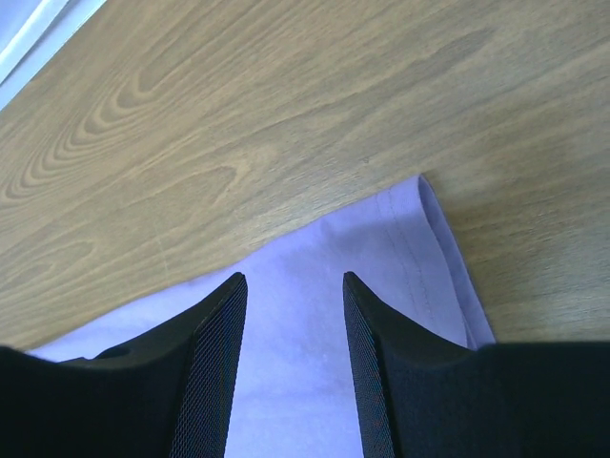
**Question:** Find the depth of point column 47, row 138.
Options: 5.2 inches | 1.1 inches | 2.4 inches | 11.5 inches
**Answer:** 11.5 inches

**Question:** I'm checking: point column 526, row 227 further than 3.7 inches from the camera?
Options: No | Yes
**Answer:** Yes

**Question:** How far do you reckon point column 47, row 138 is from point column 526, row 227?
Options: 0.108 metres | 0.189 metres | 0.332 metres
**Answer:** 0.332 metres

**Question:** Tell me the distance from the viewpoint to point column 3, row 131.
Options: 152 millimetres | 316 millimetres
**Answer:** 316 millimetres

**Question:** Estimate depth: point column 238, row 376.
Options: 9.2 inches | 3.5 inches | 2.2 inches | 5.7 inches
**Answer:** 9.2 inches

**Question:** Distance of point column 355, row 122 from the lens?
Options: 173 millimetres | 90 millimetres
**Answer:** 173 millimetres

